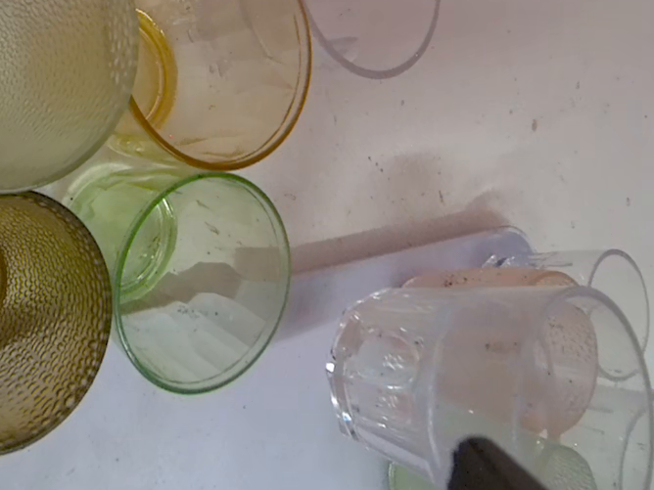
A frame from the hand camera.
- depth from camera for the spot at pixel <269, 222>
A rough figure will do.
- approximately 25 cm
- Find the distance between the spot at pixel <601, 64> and the camera. A rough figure will do.
- approximately 57 cm
- how about the spot at pixel <418, 126>, is it farther than 20 cm from the camera
- yes
- camera to the spot at pixel <283, 46> distance pls
A rough figure will do.
- approximately 25 cm
- Quick one: depth of the spot at pixel <345, 285>? A rough figure will do.
- approximately 39 cm
- What's the depth to the spot at pixel <324, 196>? A rough figure will do.
- approximately 37 cm
